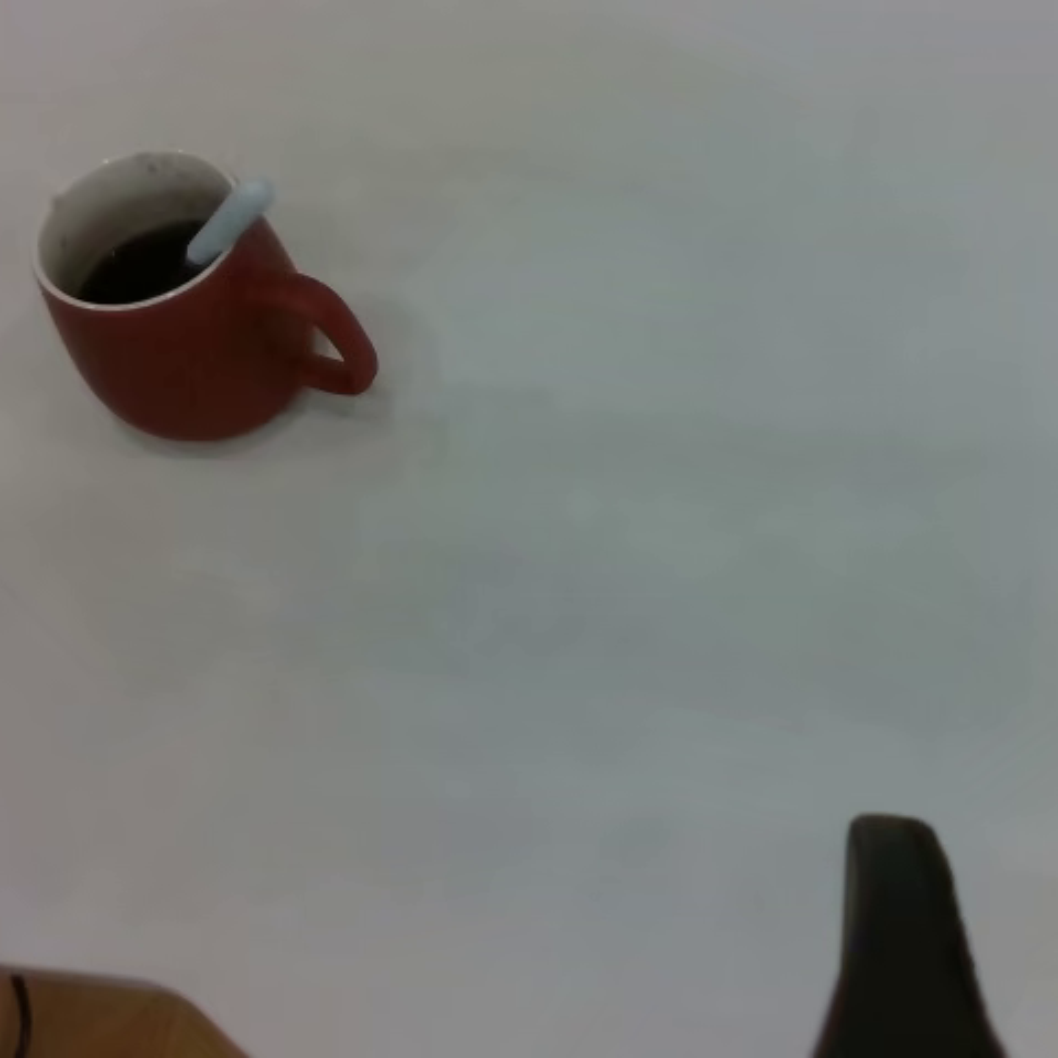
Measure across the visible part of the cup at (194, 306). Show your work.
Actual size ≈ 9.8 cm
Edges: (97, 393), (275, 235)
Size in the image = √((275 − 97)² + (393 − 235)²) = 238 px
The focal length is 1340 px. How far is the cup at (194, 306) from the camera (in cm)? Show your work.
Depth = focal length × actual size ÷ size in the image = 1340 × 9.8 ÷ 238 = 55.2 cm
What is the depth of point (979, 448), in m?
0.57
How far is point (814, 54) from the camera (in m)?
0.68
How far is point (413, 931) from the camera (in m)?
0.48
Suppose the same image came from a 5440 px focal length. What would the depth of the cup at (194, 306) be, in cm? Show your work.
Depth = focal length × actual size ÷ size in the image = 5440 × 9.8 ÷ 238 = 224.0 cm
